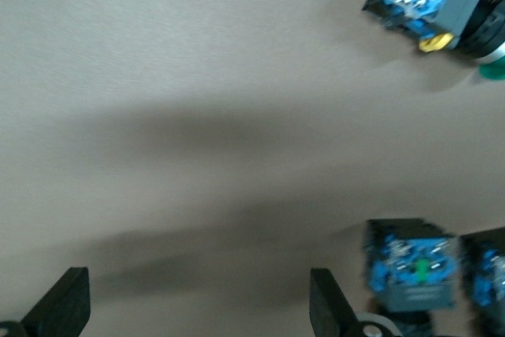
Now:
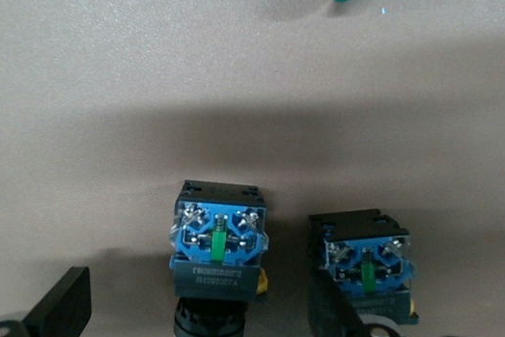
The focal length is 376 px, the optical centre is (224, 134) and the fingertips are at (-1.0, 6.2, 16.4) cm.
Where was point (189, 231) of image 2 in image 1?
[400, 261]
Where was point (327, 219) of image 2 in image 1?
[480, 238]
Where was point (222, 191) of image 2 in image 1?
[413, 228]
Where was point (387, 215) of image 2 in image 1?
out of view
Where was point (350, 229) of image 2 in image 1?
out of view
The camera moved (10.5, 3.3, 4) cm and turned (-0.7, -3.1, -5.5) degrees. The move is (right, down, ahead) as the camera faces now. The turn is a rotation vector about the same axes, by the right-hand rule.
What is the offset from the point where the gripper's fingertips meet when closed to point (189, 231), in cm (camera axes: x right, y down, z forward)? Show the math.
In image 1: (400, 261)
Lens distortion: small
With the camera's turn undone = (400, 261) rotated by (0.7, 3.1, 5.5) degrees = (411, 277)
Parallax in x = 411 − 189 = 222 px
Pixels from centre = 411 − 224 = 187 px
Depth = (focal length × move right − pixels from centre × move ahead) / parallax = (376 × 10.5 − 187 × 4) / 222 = (3948 − 748) / 222 = 3200 / 222 = 14.4 cm
Right of the camera = (x − centre x) × depth / focal length = (189 − 224) × 14.4 / 376 = -1.3 cm
Down from the camera = (y − centre y) × depth / focal length = (231 − 134) × 14.4 / 376 = 3.7 cm
Offset = (right, down, depth) − fingertips = (-1.3, 3.7, 14.4) − (-1.0, 6.2, 16.4) = (-0.3, -2.5, -2.0) cm
Between the fingers? no
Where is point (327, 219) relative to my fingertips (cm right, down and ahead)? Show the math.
In image 1: (480, 238)
Lens distortion: small
With the camera's turn undone = (480, 238) rotated by (0.7, 3.1, 5.5) degrees = (498, 263)
Parallax in x = 498 − 327 = 171 px
Pixels from centre = 498 − 224 = 274 px
Depth = (focal length × move right − pixels from centre × move ahead) / parallax = (376 × 10.5 − 274 × 4) / 171 = (3948 − 1096) / 171 = 2852 / 171 = 16.7 cm
Right of the camera = (x − centre x) × depth / focal length = (327 − 224) × 16.7 / 376 = 4.6 cm
Down from the camera = (y − centre y) × depth / focal length = (219 − 134) × 16.7 / 376 = 3.8 cm
Offset = (right, down, depth) − fingertips = (4.6, 3.8, 16.7) − (-1.0, 6.2, 16.4) = (5.6, -2.4, 0.3) cm
Between the fingers? no
